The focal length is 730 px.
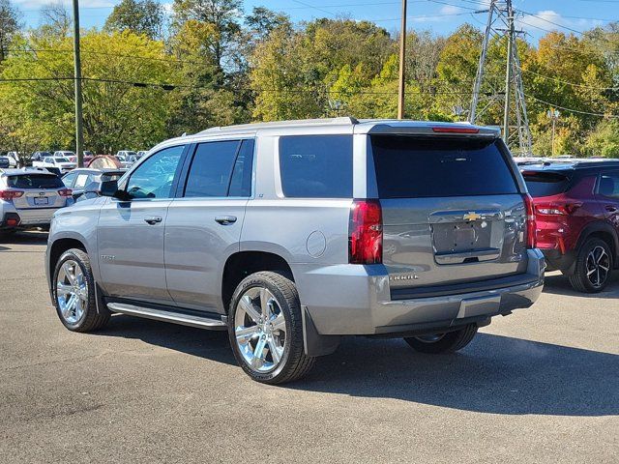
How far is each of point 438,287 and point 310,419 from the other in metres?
1.31

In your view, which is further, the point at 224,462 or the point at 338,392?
the point at 338,392

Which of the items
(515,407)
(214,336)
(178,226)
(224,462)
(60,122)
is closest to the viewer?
(224,462)

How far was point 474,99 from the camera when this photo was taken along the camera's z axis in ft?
152

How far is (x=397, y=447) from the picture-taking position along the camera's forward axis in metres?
4.32

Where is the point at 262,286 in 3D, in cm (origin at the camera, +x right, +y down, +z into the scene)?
(-35, 41, 550)

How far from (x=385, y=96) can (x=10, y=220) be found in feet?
160

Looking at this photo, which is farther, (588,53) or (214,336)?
(588,53)

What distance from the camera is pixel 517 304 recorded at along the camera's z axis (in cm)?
566

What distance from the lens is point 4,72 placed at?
127ft

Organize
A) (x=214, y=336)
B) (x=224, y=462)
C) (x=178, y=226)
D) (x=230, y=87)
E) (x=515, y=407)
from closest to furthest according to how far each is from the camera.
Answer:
(x=224, y=462) < (x=515, y=407) < (x=178, y=226) < (x=214, y=336) < (x=230, y=87)

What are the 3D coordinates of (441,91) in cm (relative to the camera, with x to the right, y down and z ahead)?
(1173, -1250, 6481)

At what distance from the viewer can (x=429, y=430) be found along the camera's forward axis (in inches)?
181

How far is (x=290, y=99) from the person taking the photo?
5788cm

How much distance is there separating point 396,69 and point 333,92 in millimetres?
8379

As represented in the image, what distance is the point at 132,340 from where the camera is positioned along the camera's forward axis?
7078mm

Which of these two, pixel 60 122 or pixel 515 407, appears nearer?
pixel 515 407

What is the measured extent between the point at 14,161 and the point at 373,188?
5456cm

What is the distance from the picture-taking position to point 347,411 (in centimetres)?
498

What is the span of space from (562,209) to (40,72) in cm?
3479

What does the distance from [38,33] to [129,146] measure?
26.8 feet

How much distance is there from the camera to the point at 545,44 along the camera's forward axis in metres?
75.7

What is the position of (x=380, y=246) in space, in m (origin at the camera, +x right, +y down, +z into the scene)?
(0.49, 0.10, 4.98)
